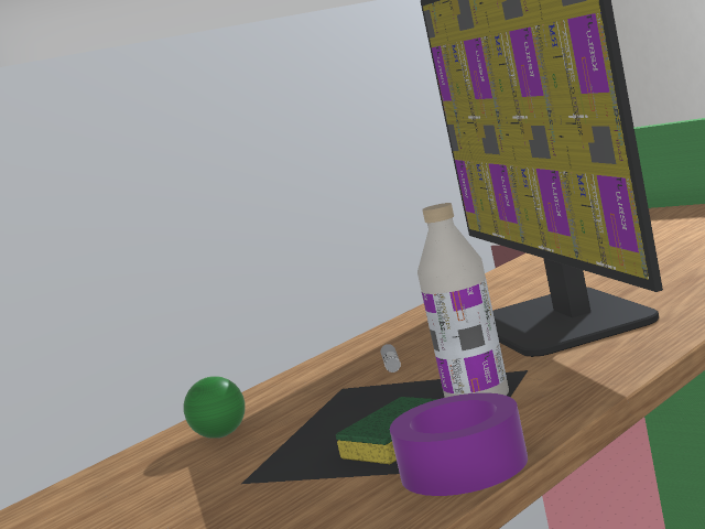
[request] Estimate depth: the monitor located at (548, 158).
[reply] 1.25 m
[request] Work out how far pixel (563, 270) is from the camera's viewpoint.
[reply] 1.32 m
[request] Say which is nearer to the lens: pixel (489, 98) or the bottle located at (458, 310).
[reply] the bottle located at (458, 310)
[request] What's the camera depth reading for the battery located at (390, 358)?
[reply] 1.31 m
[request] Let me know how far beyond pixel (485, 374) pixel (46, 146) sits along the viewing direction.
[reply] 0.41 m
